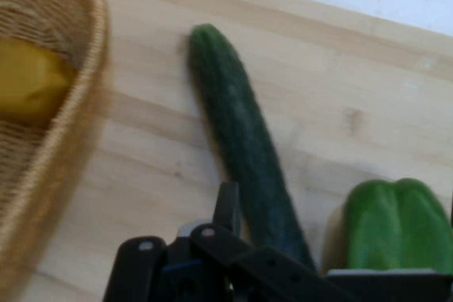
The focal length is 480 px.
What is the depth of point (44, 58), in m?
0.323
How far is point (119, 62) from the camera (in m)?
0.395
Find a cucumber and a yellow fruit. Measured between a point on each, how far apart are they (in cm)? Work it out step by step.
Cucumber: pixel (219, 76), depth ≈ 34.6 cm
Yellow fruit: pixel (36, 76), depth ≈ 31.6 cm
Offset across the image ≈ 11.7 cm
Depth offset = 34.6 - 31.6 = 3.0 cm
Straight-line distance = √(offset across the image² + depth offset²) = √(11.7² + 3.0²) = 12.1 cm
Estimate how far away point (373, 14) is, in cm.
42.2
